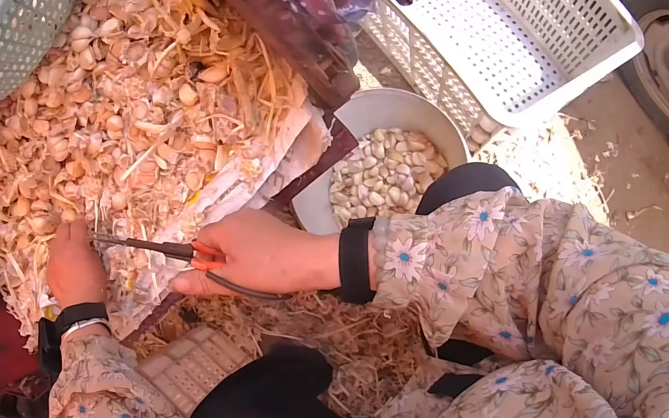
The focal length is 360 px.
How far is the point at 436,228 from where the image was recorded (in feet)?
0.829

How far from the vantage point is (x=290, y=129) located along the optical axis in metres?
0.329

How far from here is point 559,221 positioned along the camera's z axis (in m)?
0.223

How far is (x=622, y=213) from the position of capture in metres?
0.668

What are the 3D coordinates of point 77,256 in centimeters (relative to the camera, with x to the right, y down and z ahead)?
(-29.1, 4.6, 33.1)

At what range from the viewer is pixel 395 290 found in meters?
0.252

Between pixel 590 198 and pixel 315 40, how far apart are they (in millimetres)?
770

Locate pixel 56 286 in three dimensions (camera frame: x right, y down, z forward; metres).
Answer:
(-0.313, 0.079, 0.310)

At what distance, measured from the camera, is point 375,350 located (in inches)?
27.76

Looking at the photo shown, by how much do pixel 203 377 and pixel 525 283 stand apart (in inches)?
22.63

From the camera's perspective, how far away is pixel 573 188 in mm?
689

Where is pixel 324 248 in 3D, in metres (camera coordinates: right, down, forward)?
(-0.007, 0.029, 0.267)

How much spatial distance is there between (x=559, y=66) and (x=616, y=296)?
782 mm

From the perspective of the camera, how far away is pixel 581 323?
161 millimetres

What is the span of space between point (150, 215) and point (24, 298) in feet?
0.801

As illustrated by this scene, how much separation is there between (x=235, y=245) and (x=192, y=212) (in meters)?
0.120

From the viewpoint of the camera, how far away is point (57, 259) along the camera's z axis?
32.2 centimetres

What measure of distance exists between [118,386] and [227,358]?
0.469 metres
